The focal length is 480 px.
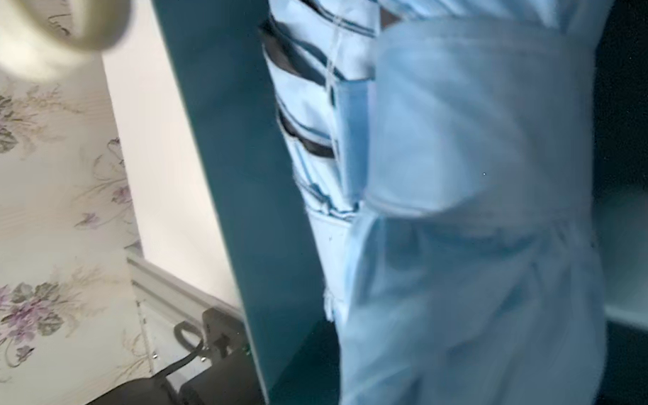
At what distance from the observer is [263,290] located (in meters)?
0.20

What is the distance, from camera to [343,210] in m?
0.14

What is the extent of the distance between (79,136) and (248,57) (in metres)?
0.56

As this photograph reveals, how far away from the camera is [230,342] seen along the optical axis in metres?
0.52

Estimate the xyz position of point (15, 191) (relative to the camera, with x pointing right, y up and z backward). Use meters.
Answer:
(-0.324, 0.020, -0.651)

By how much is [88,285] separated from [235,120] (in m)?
0.60

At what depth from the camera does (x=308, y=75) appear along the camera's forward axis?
0.14 m

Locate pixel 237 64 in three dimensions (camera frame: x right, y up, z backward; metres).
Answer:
(-0.028, 0.045, -0.173)

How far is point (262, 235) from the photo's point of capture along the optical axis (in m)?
0.19

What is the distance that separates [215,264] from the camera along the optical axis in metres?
0.53

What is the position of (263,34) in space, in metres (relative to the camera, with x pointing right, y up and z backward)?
(-0.017, 0.048, -0.149)

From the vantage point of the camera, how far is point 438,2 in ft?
0.22

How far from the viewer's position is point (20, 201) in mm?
655

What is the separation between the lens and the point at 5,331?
0.68 meters

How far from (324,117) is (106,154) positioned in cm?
61.0

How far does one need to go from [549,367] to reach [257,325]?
13.7 cm
